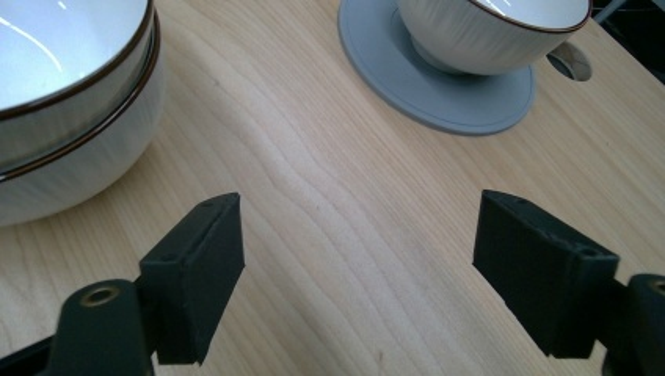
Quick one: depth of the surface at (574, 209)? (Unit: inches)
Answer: I'd say 8.6 inches.
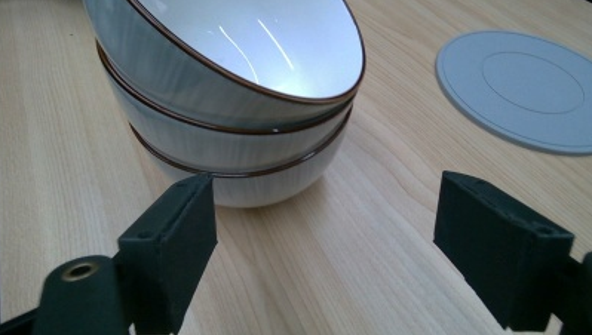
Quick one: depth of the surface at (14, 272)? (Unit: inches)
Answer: I'd say 6.8 inches.
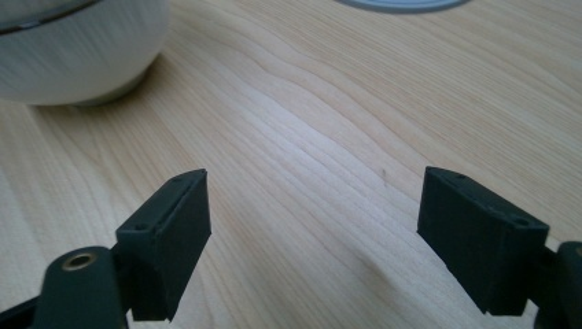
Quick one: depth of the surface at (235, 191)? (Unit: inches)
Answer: I'd say 5.7 inches.
